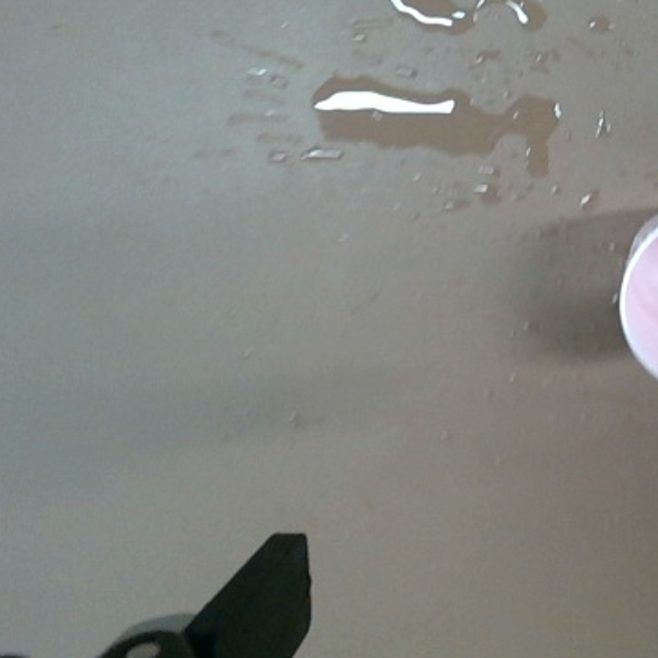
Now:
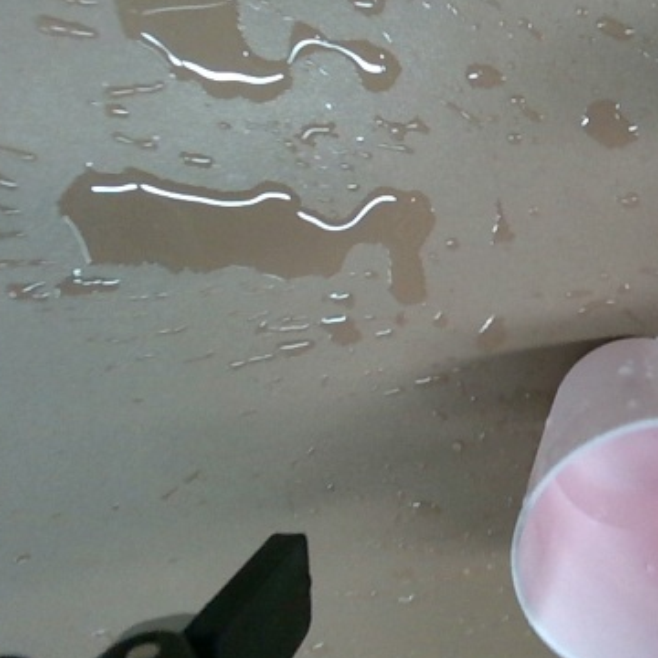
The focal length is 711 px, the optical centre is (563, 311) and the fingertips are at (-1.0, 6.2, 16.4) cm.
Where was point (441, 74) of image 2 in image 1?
[572, 22]
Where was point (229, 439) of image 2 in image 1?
[402, 271]
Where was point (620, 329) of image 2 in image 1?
out of view
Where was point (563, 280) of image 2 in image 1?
[641, 165]
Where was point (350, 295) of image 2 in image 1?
[496, 170]
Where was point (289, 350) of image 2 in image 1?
[451, 207]
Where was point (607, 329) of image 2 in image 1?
out of view
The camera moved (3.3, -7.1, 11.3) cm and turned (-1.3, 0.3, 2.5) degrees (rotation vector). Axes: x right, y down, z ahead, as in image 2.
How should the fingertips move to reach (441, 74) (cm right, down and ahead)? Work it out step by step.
In image 1: (572, 22)
Lens distortion: small
With the camera's turn undone = (572, 22) rotated by (1.3, -0.3, -2.5) degrees = (555, 3)
Disparity in x = 555 − 441 = 114 px
Pixels from centre = 555 − 563 = -8 px
Depth = (focal length × move right − pixels from centre × move ahead) / disparity = (711 × 3.3 − (-8) × 11.3) / 114 = (2346.3 − (-90.4)) / 114 = 2436.7 / 114 = 21.4 cm
Right of the camera = (x − centre x) × depth / focal length = (441 − 563) × 21.4 / 711 = -3.7 cm
Down from the camera = (y − centre y) × depth / focal length = (74 − 311) × 21.4 / 711 = -7.1 cm
From the fingertips = (right, down, depth) − fingertips = (-3.7, -7.1, 21.4) − (-1.0, 6.2, 16.4) = (-2.7, -13.3, 5.0) cm
Between the fingers? no
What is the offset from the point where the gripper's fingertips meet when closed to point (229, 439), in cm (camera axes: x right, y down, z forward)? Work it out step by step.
In image 1: (402, 271)
Lens distortion: small
With the camera's turn undone = (402, 271) rotated by (1.3, -0.3, -2.5) degrees = (396, 262)
Disparity in y = 262 − 439 = -177 px
Pixels from centre = 262 − 311 = -49 px
Depth = (focal length × move down − pixels from centre × move ahead) / disparity = (711 × (-7.1) − (-49) × 11.3) / (-177) = (-5048.1 − (-553.7)) / (-177) = -4494.4 / (-177) = 25.4 cm
Right of the camera = (x − centre x) × depth / focal length = (229 − 563) × 25.4 / 711 = -11.9 cm
Down from the camera = (y − centre y) × depth / focal length = (439 − 311) × 25.4 / 711 = 4.6 cm
From the fingertips = (right, down, depth) − fingertips = (-11.9, 4.6, 25.4) − (-1.0, 6.2, 16.4) = (-10.9, -1.6, 9.0) cm
Between the fingers? no
